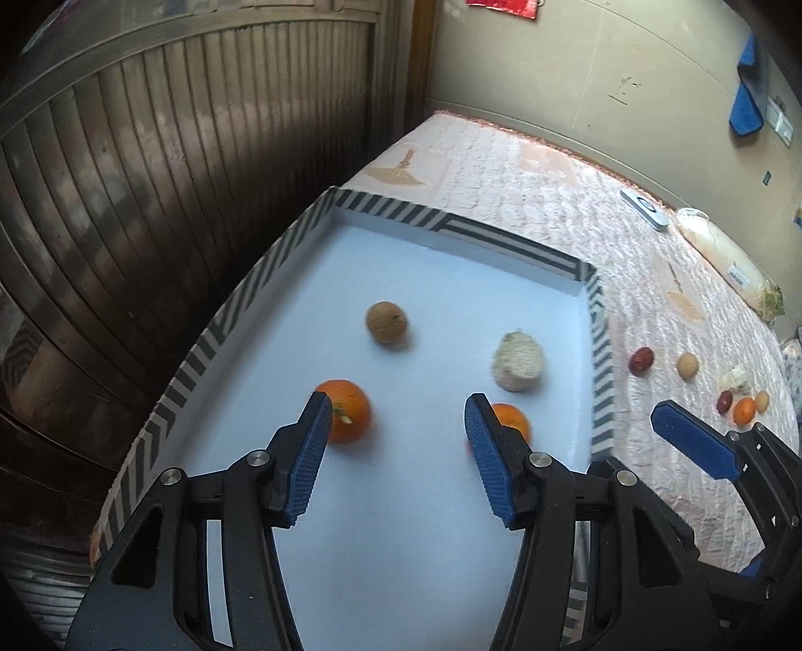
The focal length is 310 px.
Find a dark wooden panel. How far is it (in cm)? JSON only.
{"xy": [151, 201], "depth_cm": 18.8}
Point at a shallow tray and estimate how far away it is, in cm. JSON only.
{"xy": [502, 241], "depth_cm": 21.9}
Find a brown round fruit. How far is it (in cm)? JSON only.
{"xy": [386, 323], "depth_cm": 17.5}
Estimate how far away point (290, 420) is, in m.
0.158
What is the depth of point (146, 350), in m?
0.230
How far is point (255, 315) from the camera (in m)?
0.185
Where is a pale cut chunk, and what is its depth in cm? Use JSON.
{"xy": [519, 361], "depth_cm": 16.8}
